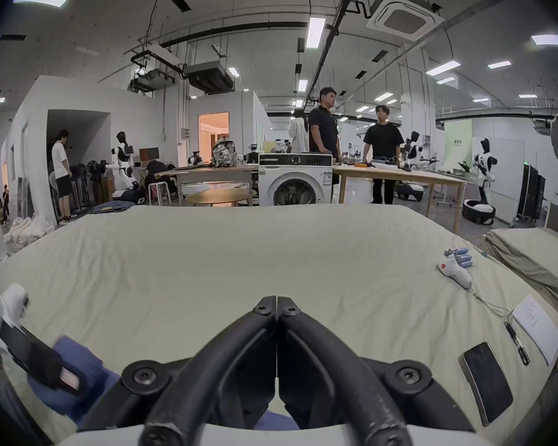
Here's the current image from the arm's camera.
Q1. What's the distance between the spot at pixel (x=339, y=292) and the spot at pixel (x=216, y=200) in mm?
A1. 1544

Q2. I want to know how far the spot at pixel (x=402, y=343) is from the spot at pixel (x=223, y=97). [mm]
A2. 7129

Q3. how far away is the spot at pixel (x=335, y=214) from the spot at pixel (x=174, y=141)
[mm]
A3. 6227

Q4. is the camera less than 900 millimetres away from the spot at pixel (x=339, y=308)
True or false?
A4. true

